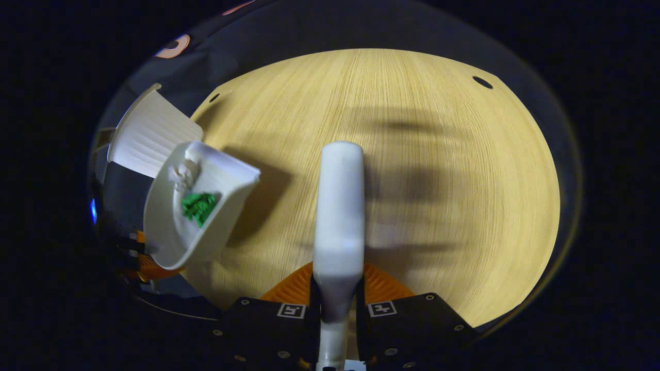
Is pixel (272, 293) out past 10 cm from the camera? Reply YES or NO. NO
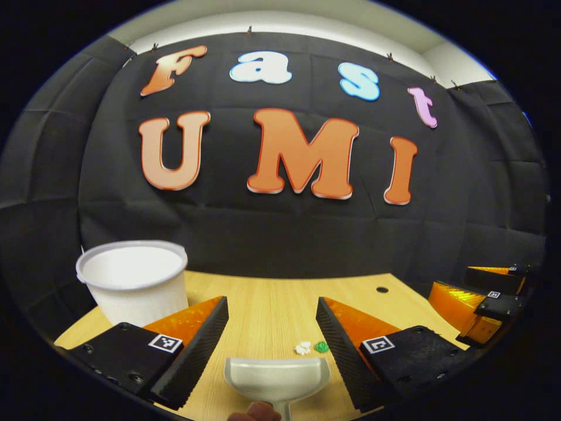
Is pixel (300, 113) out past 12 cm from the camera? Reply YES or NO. YES
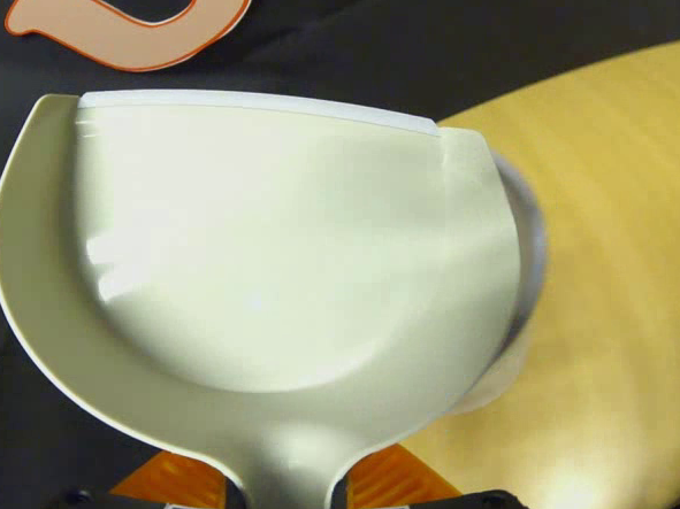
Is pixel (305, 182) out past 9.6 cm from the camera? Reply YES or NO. YES
